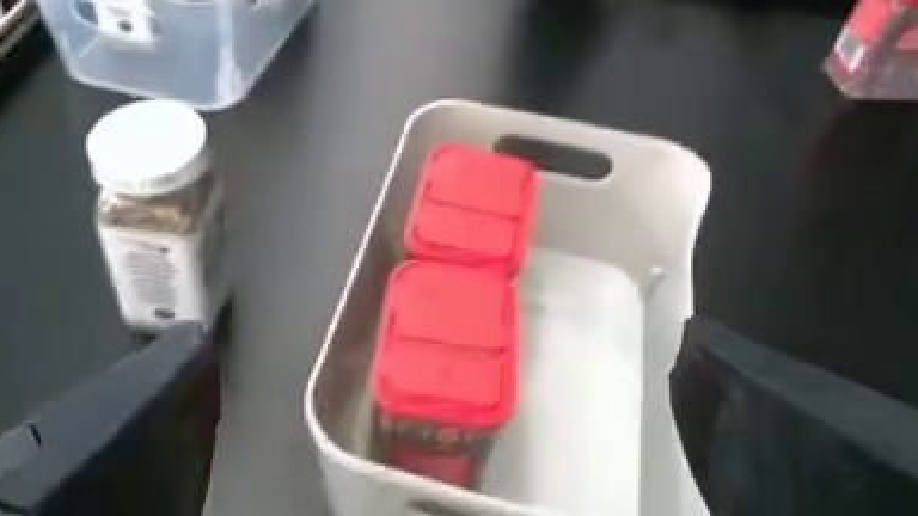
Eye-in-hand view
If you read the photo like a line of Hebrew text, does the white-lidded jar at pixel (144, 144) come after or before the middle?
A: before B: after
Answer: B
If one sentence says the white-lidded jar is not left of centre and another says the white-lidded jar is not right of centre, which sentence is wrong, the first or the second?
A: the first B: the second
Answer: A
